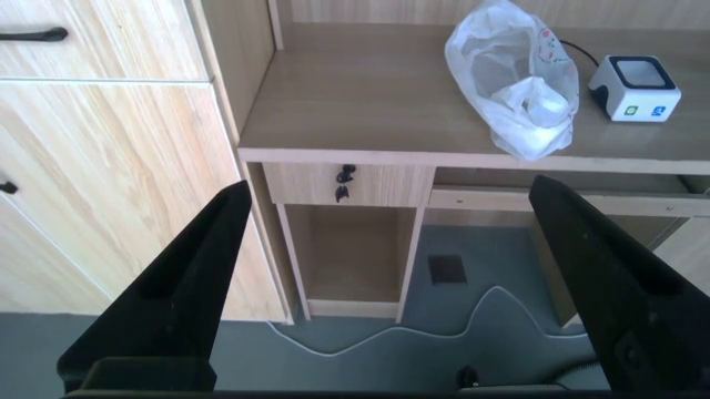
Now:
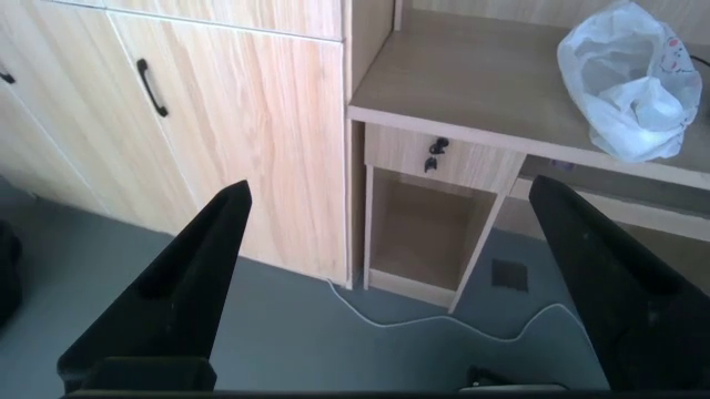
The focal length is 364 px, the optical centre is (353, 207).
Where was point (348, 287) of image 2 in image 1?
[290, 322]
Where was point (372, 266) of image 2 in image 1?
[309, 297]
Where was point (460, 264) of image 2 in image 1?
[398, 273]
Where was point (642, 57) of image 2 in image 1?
[522, 48]
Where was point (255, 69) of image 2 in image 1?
[115, 124]
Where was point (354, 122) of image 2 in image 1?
[249, 164]
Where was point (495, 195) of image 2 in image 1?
[414, 209]
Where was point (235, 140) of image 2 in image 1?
[115, 204]
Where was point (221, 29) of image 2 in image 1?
[55, 85]
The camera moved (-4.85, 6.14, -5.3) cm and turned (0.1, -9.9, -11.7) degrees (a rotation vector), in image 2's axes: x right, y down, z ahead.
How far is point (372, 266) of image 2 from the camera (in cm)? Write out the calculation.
In image 1: (309, 297)
Lens distortion: small
Corrected for the turn = (309, 297) rotated by (-0.1, 9.9, 11.7) degrees = (354, 292)
Shift in y = 292 - 266 = 26 px
Pixels from centre = 292 - 207 = 85 px
Depth = (focal length · move down - pixels from centre · move ahead) / shift = (364 · 6.14 - 85 · (-5.3)) / 26 = (2234.96 - (-450.5)) / 26 = 2685.46 / 26 = 103.3 cm
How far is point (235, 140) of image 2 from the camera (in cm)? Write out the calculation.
In image 1: (115, 204)
Lens distortion: small
Corrected for the turn = (115, 204) rotated by (-0.1, 9.9, 11.7) degrees = (201, 167)
Shift in x = 201 - 235 = -34 px
Pixels from centre = 201 - 353 = -152 px
Depth = (focal length · move right - pixels from centre · move ahead) / shift = (364 · (-4.85) - (-152) · (-5.3)) / (-34) = (-1765.4 - 805.6) / (-34) = -2571 / (-34) = 75.6 cm
